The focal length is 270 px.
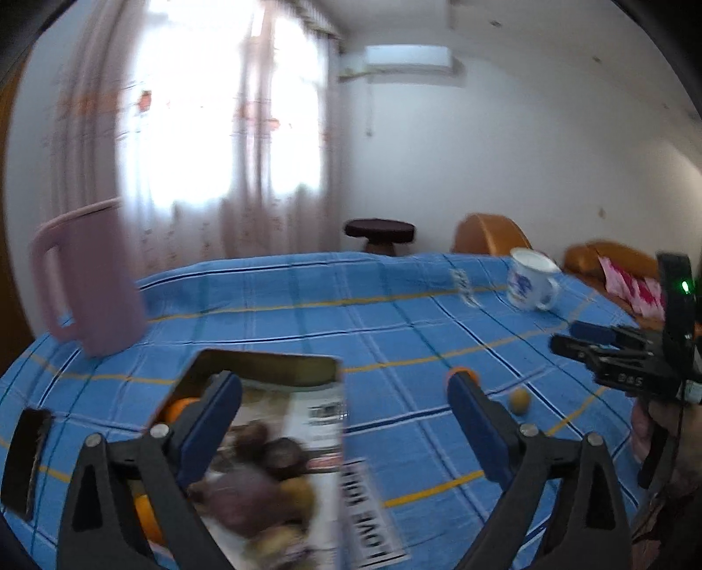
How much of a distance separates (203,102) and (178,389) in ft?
4.313

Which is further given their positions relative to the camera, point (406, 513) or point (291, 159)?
point (291, 159)

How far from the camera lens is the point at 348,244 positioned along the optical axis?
2.578 m

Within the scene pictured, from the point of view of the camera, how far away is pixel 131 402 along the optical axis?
0.208 metres

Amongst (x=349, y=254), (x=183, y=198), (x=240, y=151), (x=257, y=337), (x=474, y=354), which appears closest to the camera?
(x=474, y=354)

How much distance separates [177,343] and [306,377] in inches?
8.19

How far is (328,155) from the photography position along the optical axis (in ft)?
7.061

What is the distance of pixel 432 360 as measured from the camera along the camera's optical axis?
310mm

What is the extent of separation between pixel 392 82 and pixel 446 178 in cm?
111.1

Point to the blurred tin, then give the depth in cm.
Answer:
[263, 439], 17.8 cm

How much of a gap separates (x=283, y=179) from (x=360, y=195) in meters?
1.023

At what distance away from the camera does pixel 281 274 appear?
0.443 metres

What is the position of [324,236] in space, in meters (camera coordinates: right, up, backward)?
(-0.168, 0.566, -2.341)

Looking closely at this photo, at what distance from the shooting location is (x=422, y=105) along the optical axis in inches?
76.91

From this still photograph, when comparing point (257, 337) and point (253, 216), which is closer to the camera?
point (257, 337)

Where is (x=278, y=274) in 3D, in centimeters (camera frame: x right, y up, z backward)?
(-10.9, 4.4, -44.2)

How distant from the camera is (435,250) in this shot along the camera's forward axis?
2487 mm

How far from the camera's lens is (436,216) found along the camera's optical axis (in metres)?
2.367
